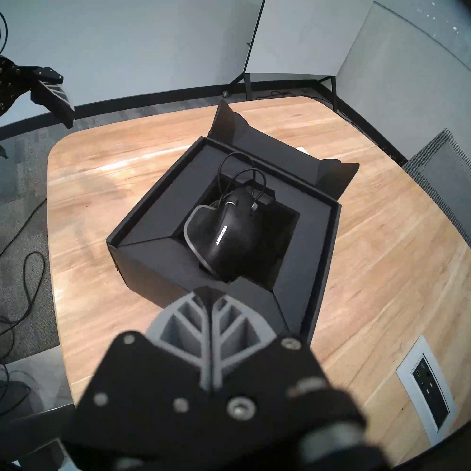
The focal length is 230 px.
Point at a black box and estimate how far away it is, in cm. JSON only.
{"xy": [155, 262], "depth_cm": 23.1}
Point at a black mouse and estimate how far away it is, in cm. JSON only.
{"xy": [223, 234], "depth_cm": 23.1}
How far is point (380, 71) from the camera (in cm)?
183.4
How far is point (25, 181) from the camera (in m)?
1.297
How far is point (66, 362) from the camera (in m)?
0.284
